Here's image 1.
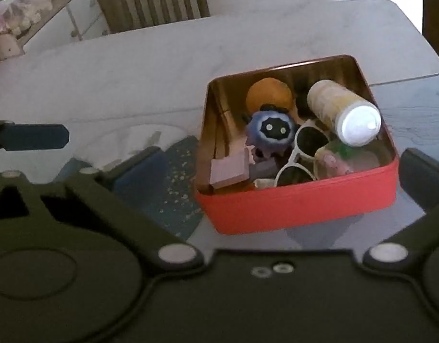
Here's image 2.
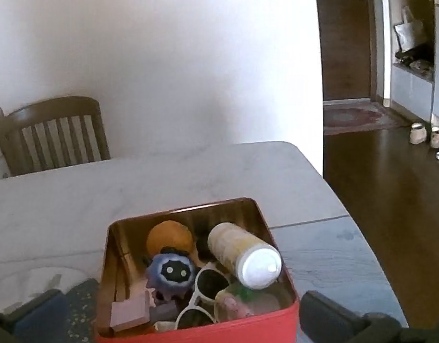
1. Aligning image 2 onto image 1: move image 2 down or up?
up
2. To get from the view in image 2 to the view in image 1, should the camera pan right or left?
left
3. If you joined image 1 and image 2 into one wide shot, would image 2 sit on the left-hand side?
no
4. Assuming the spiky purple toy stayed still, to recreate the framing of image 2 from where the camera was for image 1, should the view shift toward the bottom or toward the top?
toward the top
